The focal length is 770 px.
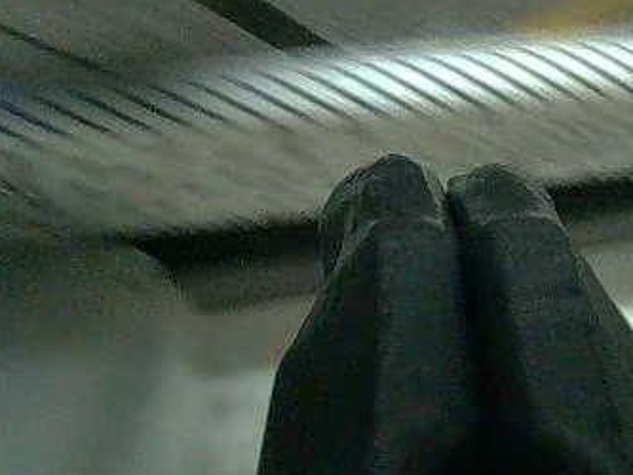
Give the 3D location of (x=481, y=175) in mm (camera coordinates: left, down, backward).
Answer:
(-19, -7, -87)

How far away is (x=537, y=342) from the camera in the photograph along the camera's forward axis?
0.062 meters

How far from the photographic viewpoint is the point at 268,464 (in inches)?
2.52

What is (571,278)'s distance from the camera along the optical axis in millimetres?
68

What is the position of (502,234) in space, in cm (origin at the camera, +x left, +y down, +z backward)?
(-1.8, 0.0, -7.2)

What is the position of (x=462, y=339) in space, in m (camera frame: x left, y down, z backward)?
(-0.012, 0.008, -0.065)

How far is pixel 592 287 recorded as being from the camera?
69mm

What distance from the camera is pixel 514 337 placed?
6.2 cm

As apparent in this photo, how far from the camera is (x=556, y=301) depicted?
0.213 feet

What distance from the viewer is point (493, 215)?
7.6cm

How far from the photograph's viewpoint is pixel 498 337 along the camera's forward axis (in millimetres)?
63

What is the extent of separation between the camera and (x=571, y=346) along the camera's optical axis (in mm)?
61
